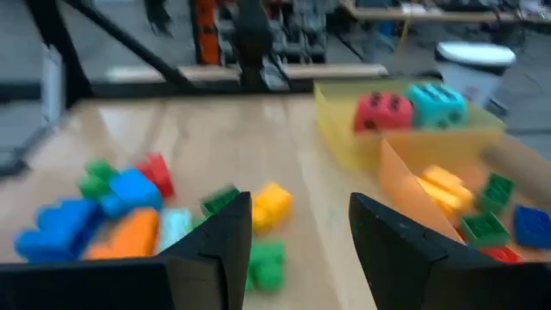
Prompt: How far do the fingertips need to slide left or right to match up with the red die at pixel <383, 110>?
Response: Right 5.6 in

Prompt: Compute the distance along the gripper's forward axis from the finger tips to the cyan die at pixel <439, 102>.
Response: 13.2 in

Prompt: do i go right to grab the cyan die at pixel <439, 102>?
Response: Yes

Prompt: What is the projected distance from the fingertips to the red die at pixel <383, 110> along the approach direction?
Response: 12.1 in

